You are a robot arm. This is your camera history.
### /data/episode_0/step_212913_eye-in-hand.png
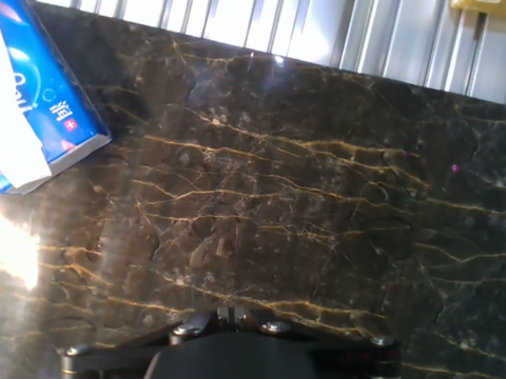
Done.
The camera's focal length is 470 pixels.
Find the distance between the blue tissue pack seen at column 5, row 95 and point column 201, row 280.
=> 21.9 centimeters.
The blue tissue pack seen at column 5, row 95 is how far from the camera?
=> 36.7 centimeters.
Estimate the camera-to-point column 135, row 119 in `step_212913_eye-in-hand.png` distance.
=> 41.9 centimeters.
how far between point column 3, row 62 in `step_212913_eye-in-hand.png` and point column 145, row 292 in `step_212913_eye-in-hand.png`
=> 22.0 centimeters.
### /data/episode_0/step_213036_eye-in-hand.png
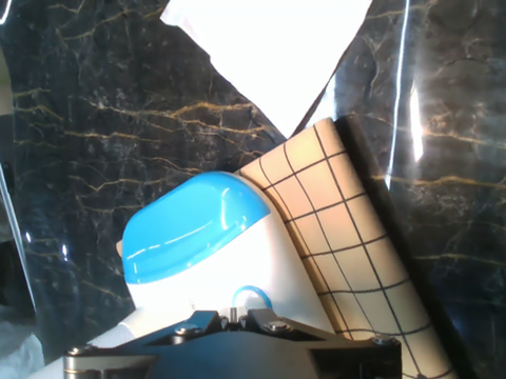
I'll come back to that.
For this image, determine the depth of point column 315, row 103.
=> 25.9 centimeters.
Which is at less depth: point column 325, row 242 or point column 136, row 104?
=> Point column 325, row 242.
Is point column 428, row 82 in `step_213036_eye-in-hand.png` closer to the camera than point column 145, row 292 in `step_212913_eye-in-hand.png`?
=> Yes.
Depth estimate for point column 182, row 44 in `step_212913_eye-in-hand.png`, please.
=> 42.2 centimeters.
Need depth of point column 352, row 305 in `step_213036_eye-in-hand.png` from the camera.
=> 26.2 centimeters.
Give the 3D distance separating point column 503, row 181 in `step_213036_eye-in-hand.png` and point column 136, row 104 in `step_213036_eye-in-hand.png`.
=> 24.6 centimeters.
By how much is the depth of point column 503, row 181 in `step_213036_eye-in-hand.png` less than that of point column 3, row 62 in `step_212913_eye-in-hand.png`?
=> 15.6 centimeters.
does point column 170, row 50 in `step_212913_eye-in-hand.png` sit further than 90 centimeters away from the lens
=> No.
